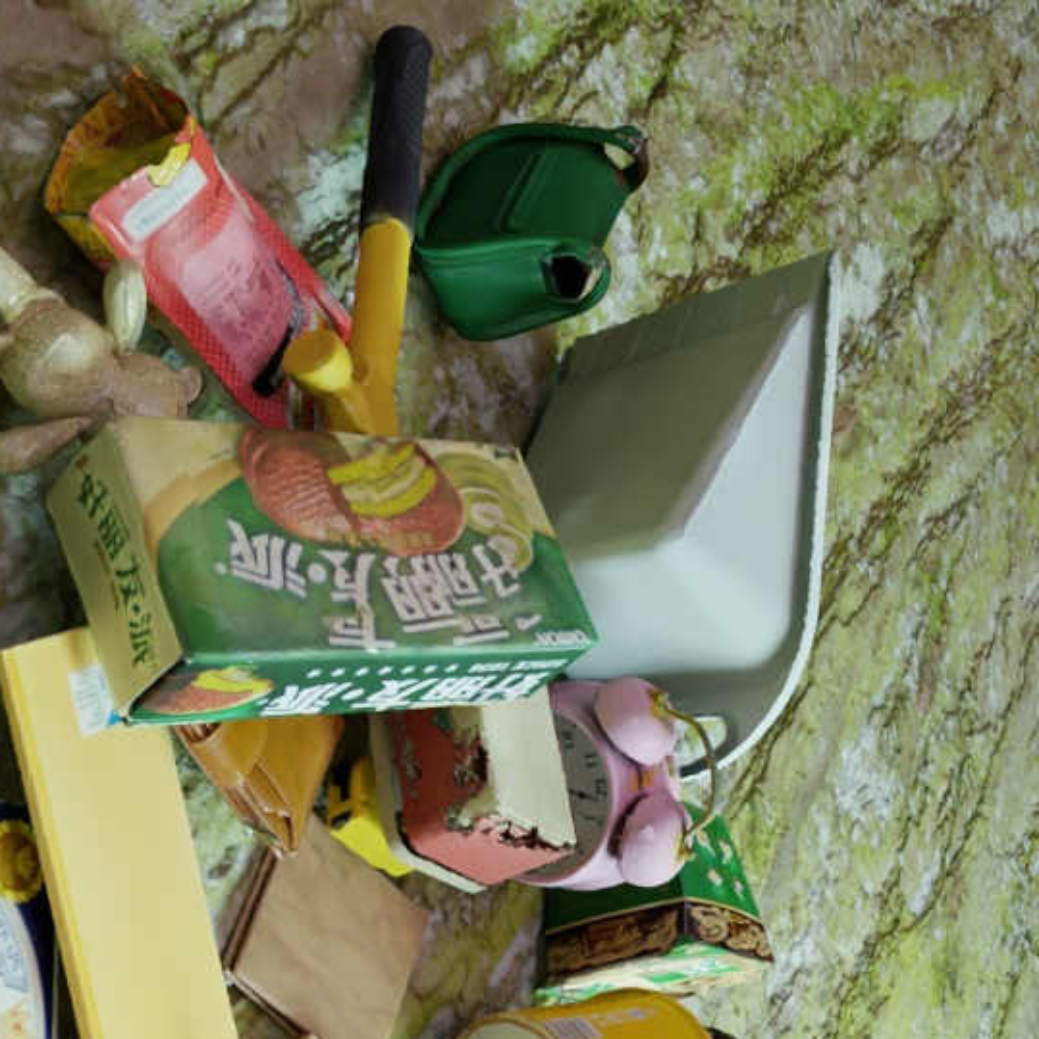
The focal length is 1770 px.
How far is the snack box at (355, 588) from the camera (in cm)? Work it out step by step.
Edge pixels: (73, 578), (560, 546)
Physical size ≈ 21.8 cm
Apparent size = √((560 − 73)² + (578 − 546)²) = 488 px
Depth = focal length × physical size ÷ apparent size = 1770 × 21.8 ÷ 488 = 79.1 cm
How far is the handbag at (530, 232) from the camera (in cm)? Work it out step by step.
Edge pixels: (428, 183), (643, 183)
Physical size ≈ 12.2 cm
Apparent size = 643 − 428 = 215 px
Depth = focal length × physical size ÷ apparent size = 1770 × 12.2 ÷ 215 = 100.4 cm
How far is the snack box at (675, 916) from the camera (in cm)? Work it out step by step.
Edge pixels: (540, 935), (768, 935)
Physical size ≈ 13.6 cm
Apparent size = 768 − 540 = 228 px
Depth = focal length × physical size ÷ apparent size = 1770 × 13.6 ÷ 228 = 105.6 cm
